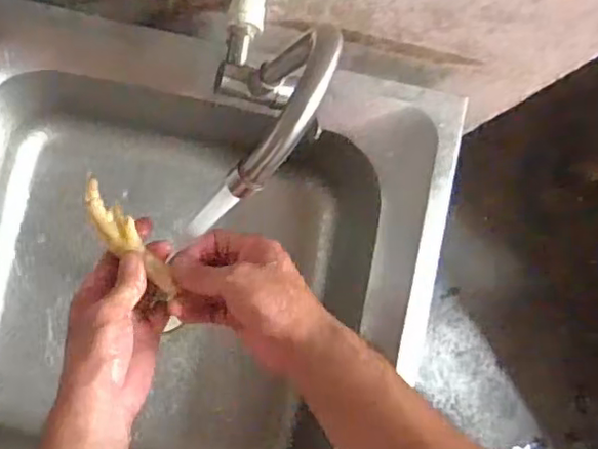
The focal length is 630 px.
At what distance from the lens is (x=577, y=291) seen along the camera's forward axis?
182.2cm

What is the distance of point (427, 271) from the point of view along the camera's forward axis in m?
0.638

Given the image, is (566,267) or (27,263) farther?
(566,267)

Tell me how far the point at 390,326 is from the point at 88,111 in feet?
1.382

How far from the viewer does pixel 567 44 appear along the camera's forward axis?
1.988ft

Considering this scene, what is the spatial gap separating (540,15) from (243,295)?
0.338 meters

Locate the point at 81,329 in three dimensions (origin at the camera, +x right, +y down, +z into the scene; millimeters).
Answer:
(-161, 78, 438)

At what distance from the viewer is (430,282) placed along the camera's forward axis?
63.4 centimetres

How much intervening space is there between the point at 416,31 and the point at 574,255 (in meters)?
1.356

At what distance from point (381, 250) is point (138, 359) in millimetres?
301

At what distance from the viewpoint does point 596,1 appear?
53.6cm

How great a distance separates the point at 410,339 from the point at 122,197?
37.7 cm

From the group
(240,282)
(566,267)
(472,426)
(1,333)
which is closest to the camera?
(240,282)

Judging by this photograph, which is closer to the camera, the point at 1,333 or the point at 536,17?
the point at 536,17

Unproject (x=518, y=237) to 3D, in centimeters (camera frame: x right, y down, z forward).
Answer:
(59.5, 4.5, 194.2)

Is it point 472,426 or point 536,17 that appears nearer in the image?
point 536,17

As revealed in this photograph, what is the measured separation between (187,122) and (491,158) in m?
1.408

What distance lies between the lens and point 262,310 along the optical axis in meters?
0.424

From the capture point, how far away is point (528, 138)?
1.888 metres

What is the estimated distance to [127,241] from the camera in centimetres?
46.7

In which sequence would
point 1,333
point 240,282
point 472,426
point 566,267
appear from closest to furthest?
point 240,282, point 1,333, point 472,426, point 566,267

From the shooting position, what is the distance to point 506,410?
1.539 m

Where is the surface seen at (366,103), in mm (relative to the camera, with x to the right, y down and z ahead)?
(60, -117, 650)
